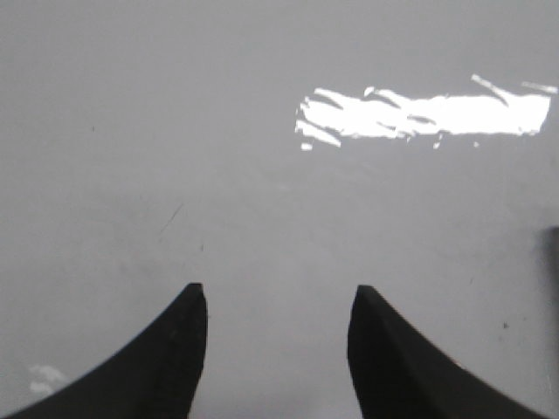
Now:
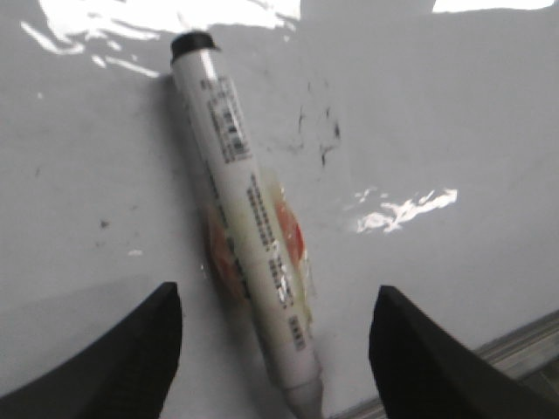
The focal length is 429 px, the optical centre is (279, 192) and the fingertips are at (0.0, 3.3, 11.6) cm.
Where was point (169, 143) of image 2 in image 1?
[551, 276]
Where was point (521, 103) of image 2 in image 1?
out of view
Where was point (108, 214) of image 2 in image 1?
[509, 319]
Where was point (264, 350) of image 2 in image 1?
out of view
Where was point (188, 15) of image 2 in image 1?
out of view
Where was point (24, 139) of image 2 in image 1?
[465, 257]
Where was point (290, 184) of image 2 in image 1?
out of view
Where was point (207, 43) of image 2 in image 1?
out of view
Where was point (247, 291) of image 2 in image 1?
out of view
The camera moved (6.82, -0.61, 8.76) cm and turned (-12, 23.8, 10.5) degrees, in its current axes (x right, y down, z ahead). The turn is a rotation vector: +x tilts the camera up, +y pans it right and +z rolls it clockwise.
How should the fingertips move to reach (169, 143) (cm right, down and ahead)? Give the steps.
In image 1: (551, 276)
Lens distortion: small
With the camera's turn undone = (551, 276) rotated by (12, -23.8, -10.5) degrees = (344, 151)
Shift in x = 344 - 169 = 175 px
Pixels from centre = 344 - 279 = 65 px
Depth = (focal length × move right - pixels from centre × move ahead) / shift = (429 × 6.82 - 65 × 8.76) / 175 = (2925.78 - 569.4) / 175 = 2356.38 / 175 = 13.5 cm
Right of the camera = (x - centre x) × depth / focal length = (169 - 279) × 13.5 / 429 = -3.5 cm
Down from the camera = (y - centre y) × depth / focal length = (143 - 192) × 13.5 / 429 = -1.5 cm
Offset = (right, down, depth) - fingertips = (-3.5, -1.5, 13.5) - (0.0, 3.3, 11.6) = (-3.5, -4.8, 1.9) cm
Between the fingers? no
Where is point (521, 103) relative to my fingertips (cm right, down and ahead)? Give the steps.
In image 1: out of view, so can't triangulate
Estimated depth ≈ 20.8 cm
Right of the camera ≈ 11.5 cm
Down from the camera ≈ -4.2 cm
Offset = (right, down, depth) - fingertips = (11.5, -4.2, 20.8) - (0.0, 3.3, 11.6) = (11.5, -7.5, 9.2) cm
Between the fingers? no
